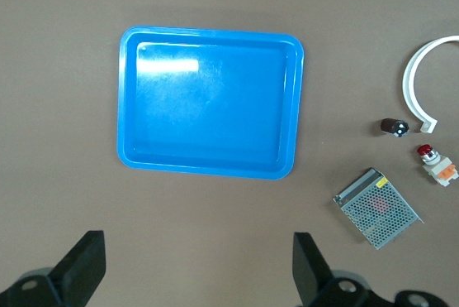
Would the blue tray at (210, 98) make it through a 20 centimetres-wide passage? True or false?
=> False.
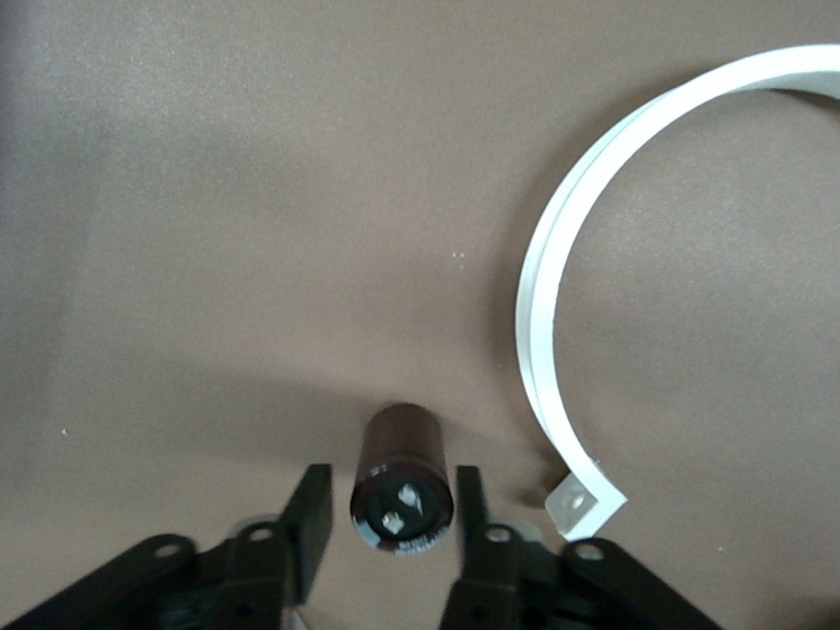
Would the capacitor at (400, 502) make it through a 1.3 centimetres-wide passage? True or false?
=> False.
